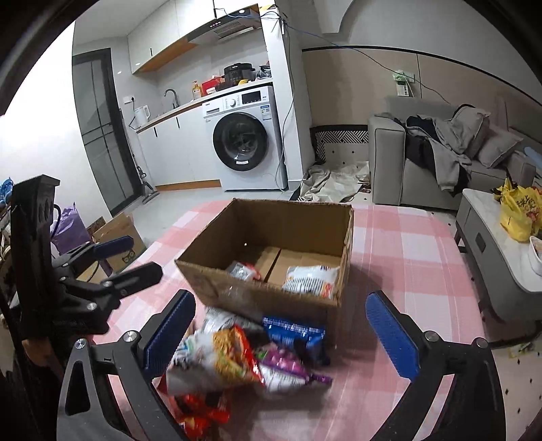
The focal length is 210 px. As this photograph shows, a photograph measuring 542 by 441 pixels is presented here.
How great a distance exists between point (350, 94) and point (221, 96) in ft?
4.537

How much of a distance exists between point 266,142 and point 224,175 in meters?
0.672

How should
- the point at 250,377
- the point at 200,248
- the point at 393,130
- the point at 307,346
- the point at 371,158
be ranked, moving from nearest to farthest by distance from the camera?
the point at 250,377
the point at 307,346
the point at 200,248
the point at 393,130
the point at 371,158

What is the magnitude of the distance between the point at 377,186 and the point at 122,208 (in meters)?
3.212

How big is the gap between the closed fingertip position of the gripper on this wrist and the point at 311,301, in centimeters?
7.4

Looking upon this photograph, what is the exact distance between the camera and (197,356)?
0.599ft

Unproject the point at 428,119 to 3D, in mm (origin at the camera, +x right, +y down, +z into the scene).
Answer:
(1344, -1057, 1329)

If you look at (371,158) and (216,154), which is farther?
(216,154)

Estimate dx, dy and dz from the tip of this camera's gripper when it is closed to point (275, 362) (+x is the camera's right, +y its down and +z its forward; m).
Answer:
(-0.007, 0.101, 0.065)

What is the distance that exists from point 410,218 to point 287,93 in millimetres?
1693

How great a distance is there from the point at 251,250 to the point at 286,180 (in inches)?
71.42

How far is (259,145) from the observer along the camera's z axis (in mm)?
1868

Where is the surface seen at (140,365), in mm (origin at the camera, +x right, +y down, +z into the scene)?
(-50, 46, 50)

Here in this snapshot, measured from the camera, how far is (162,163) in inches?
97.39

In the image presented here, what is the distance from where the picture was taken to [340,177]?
2.153 metres

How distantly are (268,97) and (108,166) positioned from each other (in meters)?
2.322

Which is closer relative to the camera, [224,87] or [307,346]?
[307,346]

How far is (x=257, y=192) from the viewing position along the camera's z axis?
2.235 meters

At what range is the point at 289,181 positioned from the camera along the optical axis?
214.5 cm

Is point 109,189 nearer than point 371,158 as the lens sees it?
No

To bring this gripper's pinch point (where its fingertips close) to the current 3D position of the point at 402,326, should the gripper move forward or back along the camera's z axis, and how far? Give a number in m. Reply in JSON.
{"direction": "back", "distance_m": 0.058}

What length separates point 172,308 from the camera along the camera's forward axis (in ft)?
0.281

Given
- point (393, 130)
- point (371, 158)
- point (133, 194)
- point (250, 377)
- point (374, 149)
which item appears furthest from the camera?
point (133, 194)

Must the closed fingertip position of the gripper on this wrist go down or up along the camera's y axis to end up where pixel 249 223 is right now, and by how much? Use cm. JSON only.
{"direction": "up", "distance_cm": 6.0}

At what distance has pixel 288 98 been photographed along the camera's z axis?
63.53 inches

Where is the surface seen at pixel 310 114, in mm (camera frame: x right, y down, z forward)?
(328, -1361, 2064)

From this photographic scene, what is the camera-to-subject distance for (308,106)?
1978 mm
